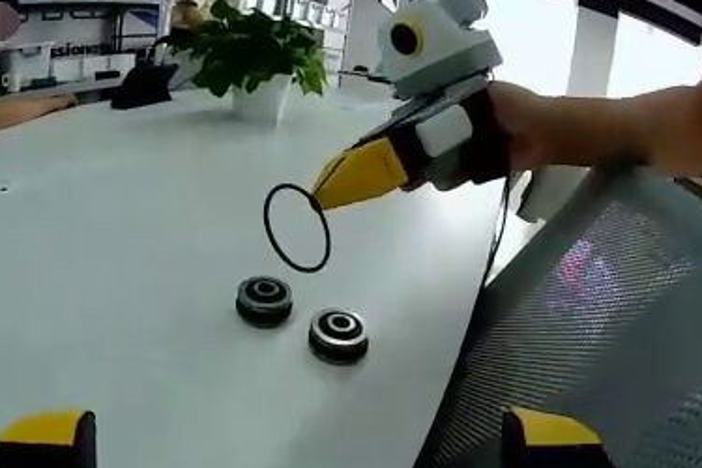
Prompt: Figure out whether the small metal wheel at (266, 296) or the potted plant at (249, 53) is nearer the camera.
Response: small metal wheel

Prompt: How wide do my fingers need to spread to hold the small metal wheel at (266, 296) in cm? Leave out the unit.
Response: 4.0

